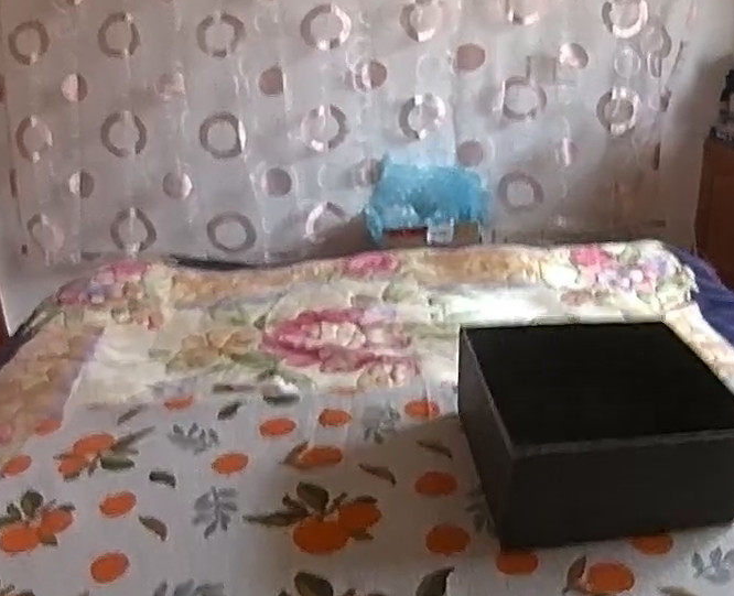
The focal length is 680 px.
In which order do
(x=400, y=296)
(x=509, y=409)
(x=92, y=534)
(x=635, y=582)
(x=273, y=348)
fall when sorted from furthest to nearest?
(x=400, y=296), (x=273, y=348), (x=509, y=409), (x=92, y=534), (x=635, y=582)

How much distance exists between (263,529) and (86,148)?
204.1cm

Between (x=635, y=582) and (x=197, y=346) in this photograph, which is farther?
(x=197, y=346)

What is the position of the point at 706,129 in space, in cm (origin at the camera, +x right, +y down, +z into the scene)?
(116.0, -64.5, 213.9)

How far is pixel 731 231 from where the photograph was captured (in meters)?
2.04

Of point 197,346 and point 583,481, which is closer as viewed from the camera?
point 583,481

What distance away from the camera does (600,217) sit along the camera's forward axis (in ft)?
7.16

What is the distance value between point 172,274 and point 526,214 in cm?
123.4

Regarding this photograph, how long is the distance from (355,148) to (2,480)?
188.5 centimetres

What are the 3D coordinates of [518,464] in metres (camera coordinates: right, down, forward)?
(0.061, 0.067, 0.265)

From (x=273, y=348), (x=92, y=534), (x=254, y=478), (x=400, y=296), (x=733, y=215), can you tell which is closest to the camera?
(x=92, y=534)

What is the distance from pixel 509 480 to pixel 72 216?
2.16 metres

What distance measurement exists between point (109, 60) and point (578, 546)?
211.2cm

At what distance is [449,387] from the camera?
0.43 metres

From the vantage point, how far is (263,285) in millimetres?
1439

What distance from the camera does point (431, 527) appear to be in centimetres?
30.7

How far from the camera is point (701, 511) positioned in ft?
0.93

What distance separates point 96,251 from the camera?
217.1 centimetres

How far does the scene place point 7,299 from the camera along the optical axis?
7.137 feet

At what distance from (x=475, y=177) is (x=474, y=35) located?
1.532 ft

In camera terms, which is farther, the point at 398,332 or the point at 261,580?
the point at 398,332

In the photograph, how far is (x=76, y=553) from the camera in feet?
0.98

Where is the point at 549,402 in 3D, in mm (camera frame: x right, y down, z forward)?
(106, 60, 383)
